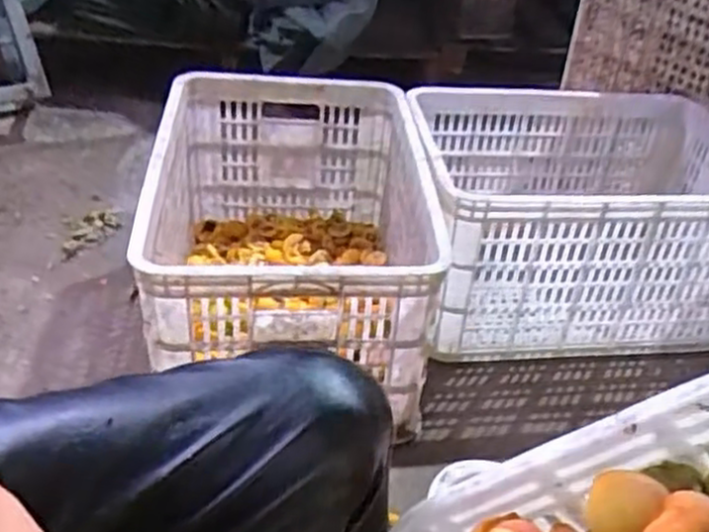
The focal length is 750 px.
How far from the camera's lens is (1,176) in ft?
4.527

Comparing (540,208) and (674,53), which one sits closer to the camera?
(540,208)

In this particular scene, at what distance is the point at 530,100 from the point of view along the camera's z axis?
120.4 cm

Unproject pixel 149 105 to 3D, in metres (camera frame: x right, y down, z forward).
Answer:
(-0.416, -0.326, 1.558)

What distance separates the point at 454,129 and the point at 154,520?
3.009 feet

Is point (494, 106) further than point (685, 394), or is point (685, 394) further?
point (494, 106)

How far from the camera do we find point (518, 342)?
1118mm

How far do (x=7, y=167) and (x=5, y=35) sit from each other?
27.5 cm

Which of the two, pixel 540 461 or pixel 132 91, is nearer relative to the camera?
pixel 540 461

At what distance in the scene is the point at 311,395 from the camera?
1.445 feet

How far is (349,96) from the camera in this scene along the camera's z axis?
1.172 m

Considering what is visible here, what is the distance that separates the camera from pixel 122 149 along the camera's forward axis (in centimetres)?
147.1

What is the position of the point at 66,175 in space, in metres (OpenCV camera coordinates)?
(-0.522, -0.164, 1.404)

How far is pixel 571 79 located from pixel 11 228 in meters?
1.036

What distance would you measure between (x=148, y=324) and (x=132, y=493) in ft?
1.482

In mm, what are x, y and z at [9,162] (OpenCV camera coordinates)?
(-632, -189, 1423)

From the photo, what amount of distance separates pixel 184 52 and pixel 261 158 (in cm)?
47.9

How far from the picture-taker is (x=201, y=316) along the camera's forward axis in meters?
0.818

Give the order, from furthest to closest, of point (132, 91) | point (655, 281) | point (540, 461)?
point (132, 91) > point (655, 281) > point (540, 461)

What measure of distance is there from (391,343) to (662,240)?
0.417 meters

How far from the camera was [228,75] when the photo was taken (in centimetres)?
116.2

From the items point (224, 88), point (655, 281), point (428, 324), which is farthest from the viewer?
point (224, 88)

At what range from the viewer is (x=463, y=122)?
120.6 cm
